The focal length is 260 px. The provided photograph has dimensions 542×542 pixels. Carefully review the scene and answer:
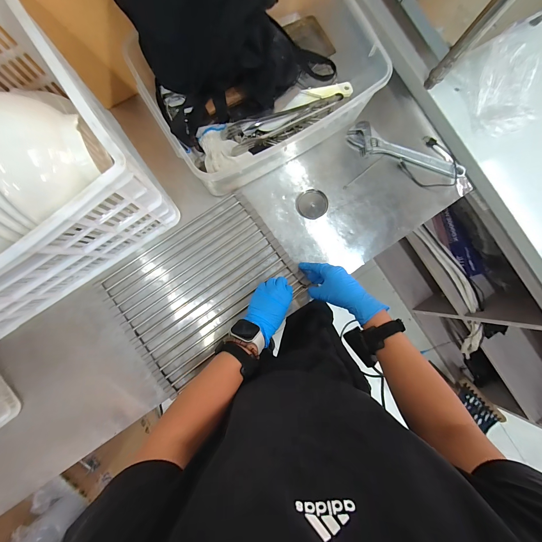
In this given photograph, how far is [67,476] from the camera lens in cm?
68.7

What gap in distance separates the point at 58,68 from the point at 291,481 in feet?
1.645

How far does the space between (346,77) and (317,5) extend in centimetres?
14.9

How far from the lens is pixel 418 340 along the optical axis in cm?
138.4

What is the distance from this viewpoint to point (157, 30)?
1.376 feet

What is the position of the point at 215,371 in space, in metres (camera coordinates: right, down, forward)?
(-0.082, 0.148, 0.386)

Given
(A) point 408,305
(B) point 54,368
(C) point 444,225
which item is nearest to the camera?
(B) point 54,368

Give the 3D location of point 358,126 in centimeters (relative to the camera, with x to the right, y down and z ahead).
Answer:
(20.5, -33.6, 61.3)

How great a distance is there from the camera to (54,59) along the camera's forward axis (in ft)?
1.019

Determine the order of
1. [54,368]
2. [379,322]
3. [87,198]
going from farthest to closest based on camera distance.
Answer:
[54,368], [379,322], [87,198]

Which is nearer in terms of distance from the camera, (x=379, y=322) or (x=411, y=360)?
(x=411, y=360)

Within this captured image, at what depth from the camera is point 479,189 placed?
66.8 cm

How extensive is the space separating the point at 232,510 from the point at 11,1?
0.585 metres

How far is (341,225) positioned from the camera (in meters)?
0.604

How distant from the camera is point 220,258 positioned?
1.867 ft

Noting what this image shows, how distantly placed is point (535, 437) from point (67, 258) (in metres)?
2.147

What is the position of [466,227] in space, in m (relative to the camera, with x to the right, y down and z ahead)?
(0.743, -0.164, 1.000)

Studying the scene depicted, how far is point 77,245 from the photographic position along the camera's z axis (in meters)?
0.416

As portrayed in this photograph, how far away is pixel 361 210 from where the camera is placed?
60.3 cm

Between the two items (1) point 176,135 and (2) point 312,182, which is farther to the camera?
(2) point 312,182

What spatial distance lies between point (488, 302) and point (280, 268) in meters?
0.953

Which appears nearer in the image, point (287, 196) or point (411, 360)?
point (411, 360)

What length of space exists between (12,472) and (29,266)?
0.476 metres
